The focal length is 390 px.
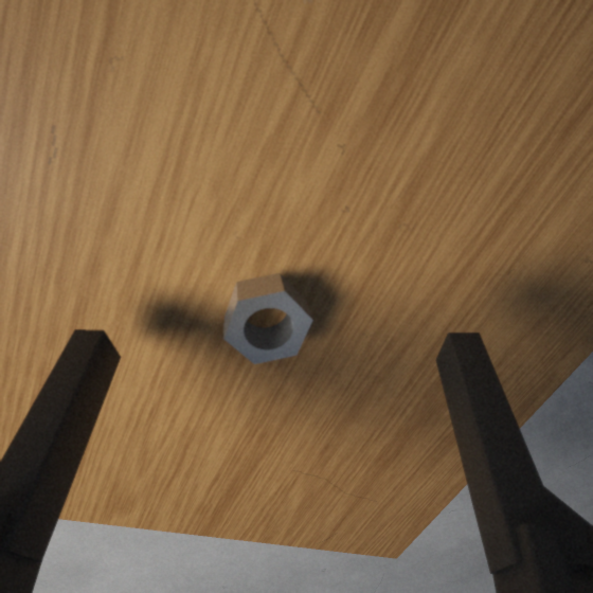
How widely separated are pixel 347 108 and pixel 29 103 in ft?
0.275

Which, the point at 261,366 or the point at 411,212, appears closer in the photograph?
the point at 411,212

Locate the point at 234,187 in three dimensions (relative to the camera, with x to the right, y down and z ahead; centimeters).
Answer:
(-1.9, -3.3, 11.7)

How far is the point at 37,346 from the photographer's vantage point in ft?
0.436

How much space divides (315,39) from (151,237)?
0.072 meters

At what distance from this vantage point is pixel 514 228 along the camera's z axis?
139mm

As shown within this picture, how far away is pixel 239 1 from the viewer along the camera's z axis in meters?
0.096

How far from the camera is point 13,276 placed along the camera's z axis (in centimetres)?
12.0

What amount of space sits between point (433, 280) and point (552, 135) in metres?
0.058

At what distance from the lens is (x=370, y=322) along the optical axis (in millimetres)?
149

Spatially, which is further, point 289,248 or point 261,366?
point 261,366

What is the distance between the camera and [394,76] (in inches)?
4.31

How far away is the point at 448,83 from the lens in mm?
112

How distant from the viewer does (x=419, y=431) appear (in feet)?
0.606

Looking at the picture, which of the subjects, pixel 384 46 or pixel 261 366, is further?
pixel 261 366

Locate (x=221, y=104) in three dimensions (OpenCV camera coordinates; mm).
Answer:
(-20, -52, 106)

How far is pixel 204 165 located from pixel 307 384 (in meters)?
0.093

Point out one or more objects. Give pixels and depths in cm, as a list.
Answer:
- nut (271, 337): 13.8 cm
